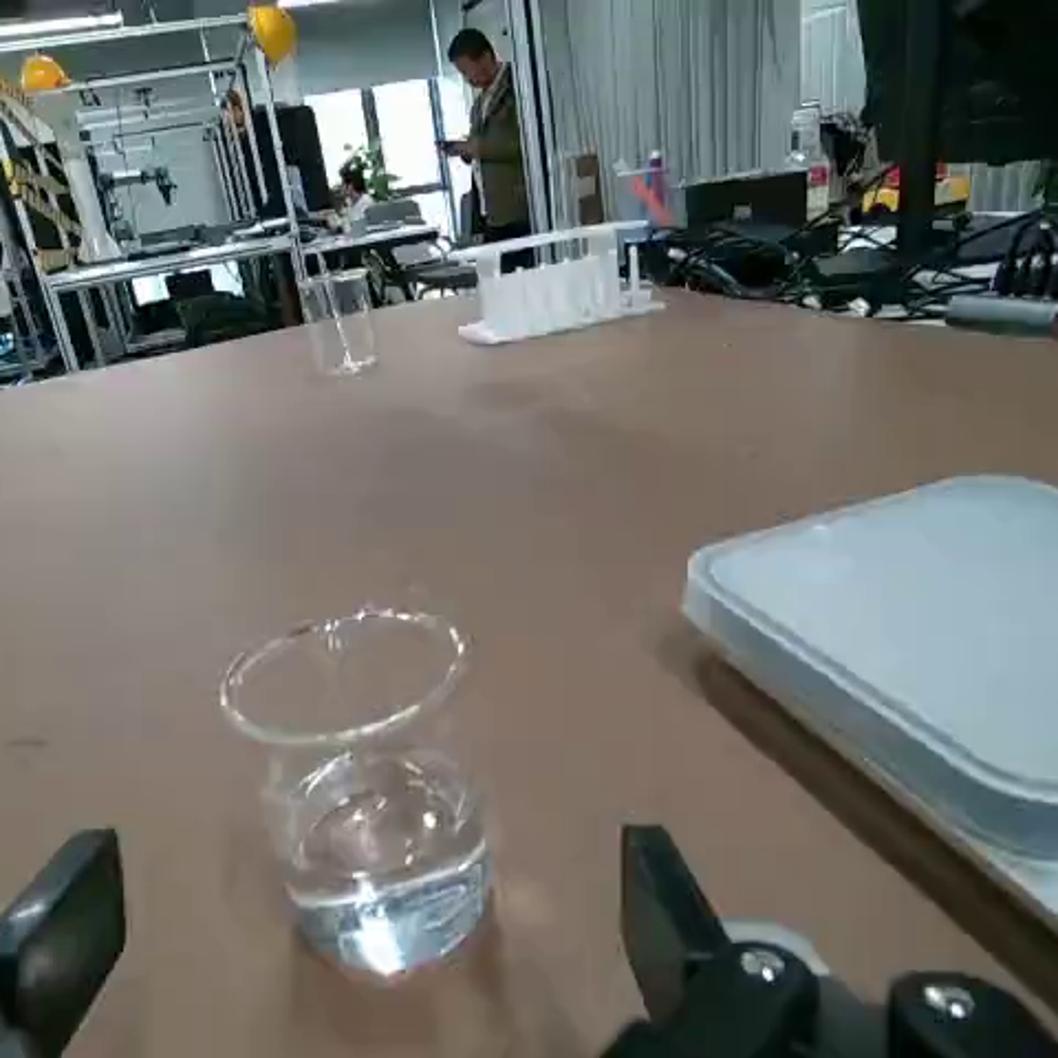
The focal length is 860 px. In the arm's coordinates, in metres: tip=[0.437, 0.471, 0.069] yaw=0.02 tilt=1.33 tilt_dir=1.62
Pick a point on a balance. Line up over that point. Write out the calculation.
Balance: pixel (951, 640)
Spot straight below the gripper: below the picture
Error right in the picture ≈ 0.149 m
Error up in the picture ≈ 0.077 m
Picture right, in the arm's axes = (cos(yaw), sin(yaw)) = (cos(0.02), sin(0.02)) = (1.000, 0.020)
Picture up, in the arm's axes = (-sin(yaw), cos(yaw)) = (-0.020, 1.000)
Move = error right × picture right + error up × picture up = 0.149 × (1.000, 0.020) + 0.077 × (-0.020, 1.000) = (0.147, 0.080) m
Goal = tip + move = (0.437, 0.471) + (0.147, 0.080) = (0.584, 0.551) m
Distance to move = √(0.147² + 0.080²) = 0.167 m
Lined up to begin with (within 0.02 m)? 0.167 ≥ 0.02, so no
